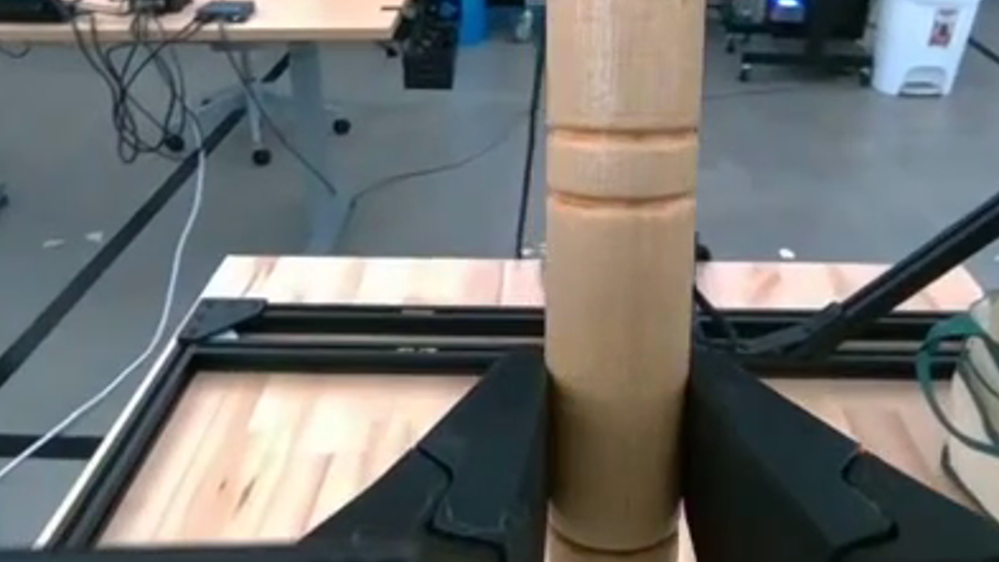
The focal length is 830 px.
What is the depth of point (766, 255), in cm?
255.9
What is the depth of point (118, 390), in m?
1.976
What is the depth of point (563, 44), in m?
0.091
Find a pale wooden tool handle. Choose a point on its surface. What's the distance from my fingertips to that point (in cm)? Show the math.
Where the fingertips would meet: pixel (616, 393), depth ≈ 11.0 cm
Pale wooden tool handle: pixel (621, 13), depth ≈ 8.7 cm
Forward = object depth - fingertip depth = 8.7 - 11.0 = -2.3 cm
Right of the fingertips ≈ -0.2 cm
Down from the fingertips ≈ -4.4 cm
Total distance = √(forward² + right² + down²) = √((-2.3)² + (-0.2)² + (-4.4)²) = 5.0 cm
